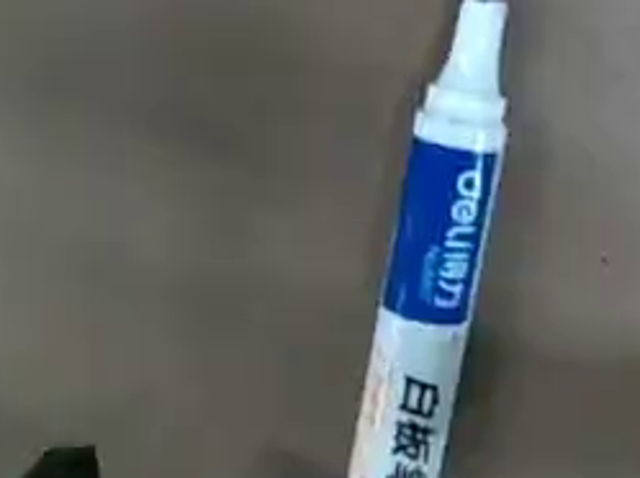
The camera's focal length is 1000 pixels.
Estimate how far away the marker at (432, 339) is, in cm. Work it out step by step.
Real size: about 1.5 cm
Edge pixels: (375, 328), (466, 346)
Apparent size = sqrt((466 - 375)^2 + (346 - 328)^2) = 93 px
Depth = focal length * real size / apparent size = 1000 * 1.5 / 93 = 16.1 cm
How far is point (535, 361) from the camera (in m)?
0.167
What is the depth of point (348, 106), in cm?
16.4
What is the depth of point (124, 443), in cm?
17.2
